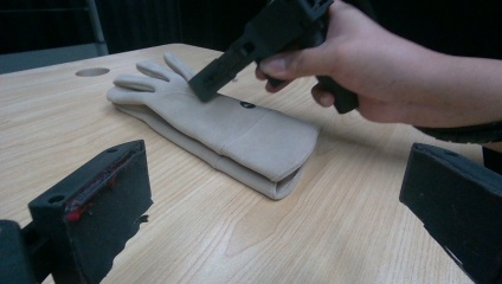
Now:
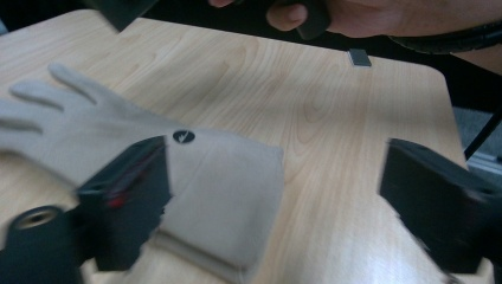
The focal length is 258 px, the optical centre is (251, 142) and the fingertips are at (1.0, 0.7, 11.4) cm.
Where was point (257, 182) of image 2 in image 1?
[297, 138]
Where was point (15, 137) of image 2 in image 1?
[136, 94]
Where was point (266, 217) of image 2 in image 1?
[300, 154]
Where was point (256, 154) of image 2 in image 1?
[298, 124]
